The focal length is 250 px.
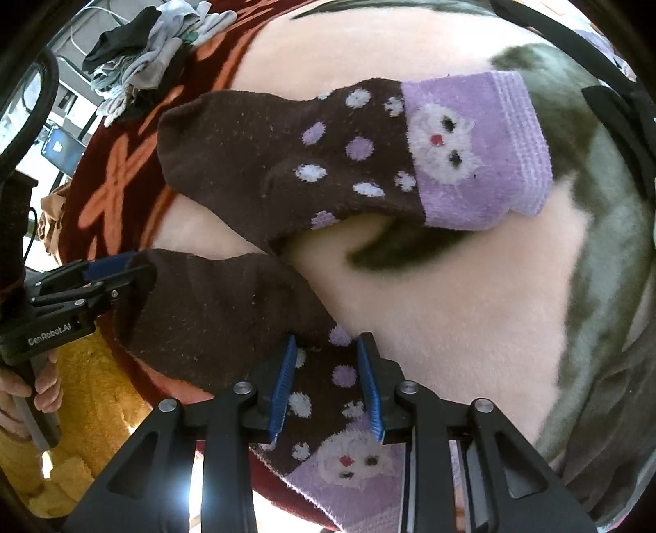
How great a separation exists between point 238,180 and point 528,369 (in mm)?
185

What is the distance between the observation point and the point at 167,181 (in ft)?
0.516

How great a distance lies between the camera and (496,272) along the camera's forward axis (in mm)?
97

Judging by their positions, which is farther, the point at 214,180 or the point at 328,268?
the point at 214,180

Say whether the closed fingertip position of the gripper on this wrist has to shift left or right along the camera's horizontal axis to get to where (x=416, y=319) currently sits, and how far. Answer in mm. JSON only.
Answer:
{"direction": "right", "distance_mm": 38}

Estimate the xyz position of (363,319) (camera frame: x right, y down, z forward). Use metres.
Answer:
(0.016, 0.020, 0.115)

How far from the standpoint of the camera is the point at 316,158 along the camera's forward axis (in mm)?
112

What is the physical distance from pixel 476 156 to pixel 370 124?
0.169 feet

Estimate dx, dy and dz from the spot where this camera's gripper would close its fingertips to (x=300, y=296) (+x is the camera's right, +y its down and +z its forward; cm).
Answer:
(-1.5, -2.6, -1.0)

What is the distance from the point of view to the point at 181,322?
0.436ft

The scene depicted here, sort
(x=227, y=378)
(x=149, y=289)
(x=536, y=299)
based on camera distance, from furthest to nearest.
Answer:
1. (x=149, y=289)
2. (x=227, y=378)
3. (x=536, y=299)

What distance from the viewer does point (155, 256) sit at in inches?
5.92

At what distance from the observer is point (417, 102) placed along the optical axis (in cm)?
9.6

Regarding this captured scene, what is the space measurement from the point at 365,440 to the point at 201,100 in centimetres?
26.0

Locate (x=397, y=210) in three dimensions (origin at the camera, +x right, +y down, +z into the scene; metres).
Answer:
(0.027, -0.026, 0.097)

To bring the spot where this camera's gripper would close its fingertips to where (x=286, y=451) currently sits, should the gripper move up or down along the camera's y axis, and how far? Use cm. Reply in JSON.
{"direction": "down", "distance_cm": 5.2}

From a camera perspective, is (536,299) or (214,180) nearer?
(536,299)

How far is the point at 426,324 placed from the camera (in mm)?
107

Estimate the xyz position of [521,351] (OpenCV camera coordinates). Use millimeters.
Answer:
(91, 36, 90)

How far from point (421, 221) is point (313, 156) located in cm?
6.0

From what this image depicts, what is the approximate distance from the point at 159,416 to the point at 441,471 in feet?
0.262

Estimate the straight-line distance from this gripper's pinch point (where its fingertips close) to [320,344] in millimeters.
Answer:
16

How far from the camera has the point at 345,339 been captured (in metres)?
0.115

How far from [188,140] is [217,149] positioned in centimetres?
4.4

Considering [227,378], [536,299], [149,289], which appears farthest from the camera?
[149,289]

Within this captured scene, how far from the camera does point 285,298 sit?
120mm

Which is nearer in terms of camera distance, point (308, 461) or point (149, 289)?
point (308, 461)
